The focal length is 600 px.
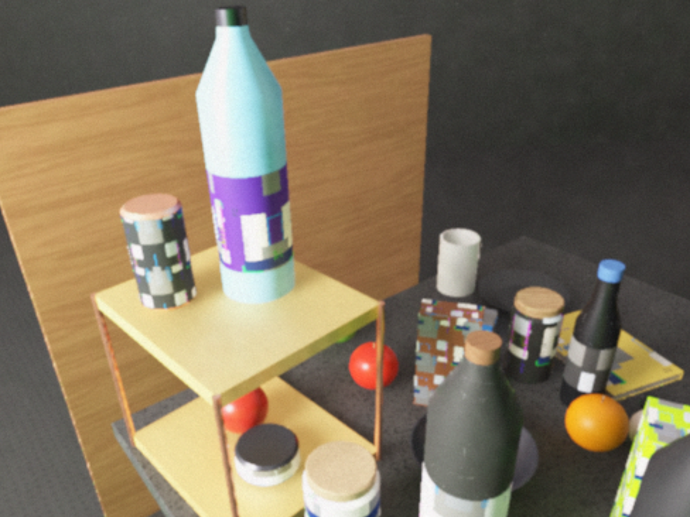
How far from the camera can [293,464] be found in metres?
0.754

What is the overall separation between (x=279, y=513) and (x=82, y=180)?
69.0 cm

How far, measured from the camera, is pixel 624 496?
0.629 m

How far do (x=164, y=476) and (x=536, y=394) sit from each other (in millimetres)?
561

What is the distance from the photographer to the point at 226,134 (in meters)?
0.607

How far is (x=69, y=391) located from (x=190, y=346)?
713 millimetres

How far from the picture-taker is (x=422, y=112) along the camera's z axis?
154.3 cm

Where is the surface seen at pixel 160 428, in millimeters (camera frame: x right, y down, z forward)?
(-266, 245, 843)

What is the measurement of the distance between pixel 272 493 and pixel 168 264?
0.318 meters

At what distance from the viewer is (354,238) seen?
155.0 centimetres

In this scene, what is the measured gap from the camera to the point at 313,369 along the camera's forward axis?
988 millimetres

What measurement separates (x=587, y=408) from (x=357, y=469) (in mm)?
344

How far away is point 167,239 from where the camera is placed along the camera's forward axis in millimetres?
647

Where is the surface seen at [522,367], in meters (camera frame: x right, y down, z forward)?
(0.273, 0.170, 0.933)

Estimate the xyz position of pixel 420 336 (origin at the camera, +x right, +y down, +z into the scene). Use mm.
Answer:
(106, 111, 850)

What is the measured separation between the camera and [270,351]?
61.6 cm

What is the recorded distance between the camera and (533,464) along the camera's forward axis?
2.467 feet
